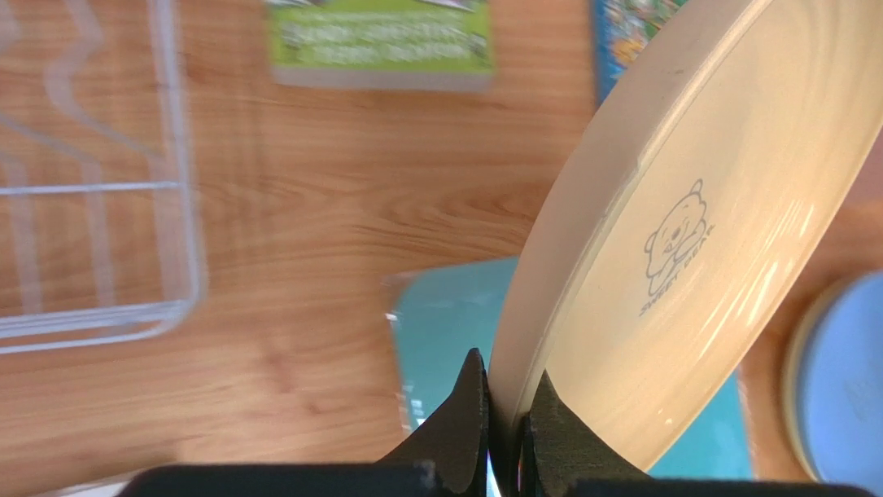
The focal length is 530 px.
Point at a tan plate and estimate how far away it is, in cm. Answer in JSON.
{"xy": [711, 168], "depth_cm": 16.2}
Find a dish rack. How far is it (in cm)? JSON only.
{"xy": [93, 247], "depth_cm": 28.1}
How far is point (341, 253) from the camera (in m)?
0.323
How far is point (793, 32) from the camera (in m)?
0.146
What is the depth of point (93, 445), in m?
0.277
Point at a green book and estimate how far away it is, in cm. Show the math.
Pixel: (346, 43)
Endpoints: (270, 45), (491, 45)
Apparent span = 491 - 270 = 221 px
Real span ~ 13.0 cm
Distance = focal length * real span / apparent span = 530 * 13.0 / 221 = 31.2 cm
